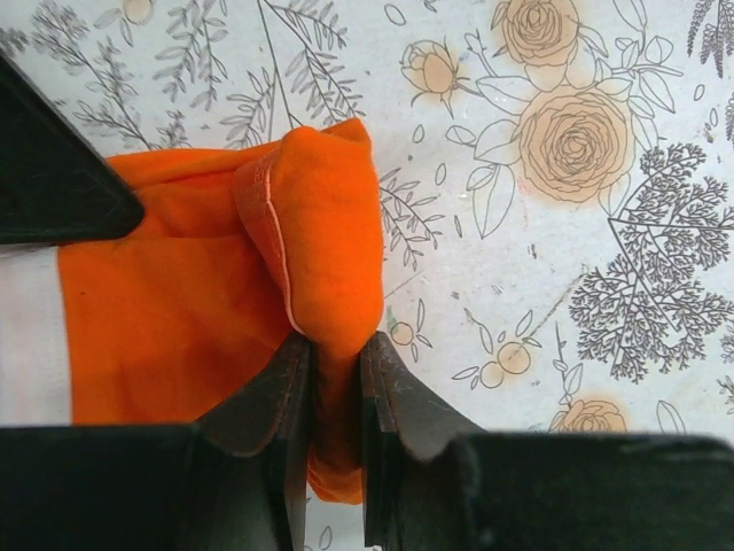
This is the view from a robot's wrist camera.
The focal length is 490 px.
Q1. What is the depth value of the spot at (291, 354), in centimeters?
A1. 11.4 centimeters, roughly.

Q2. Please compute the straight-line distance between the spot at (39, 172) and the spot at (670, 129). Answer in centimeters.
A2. They're about 19.8 centimeters apart.

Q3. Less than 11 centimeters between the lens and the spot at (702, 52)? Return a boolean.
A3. false

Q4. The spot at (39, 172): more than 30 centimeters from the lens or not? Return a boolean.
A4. false

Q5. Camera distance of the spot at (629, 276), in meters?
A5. That's 0.180 meters.

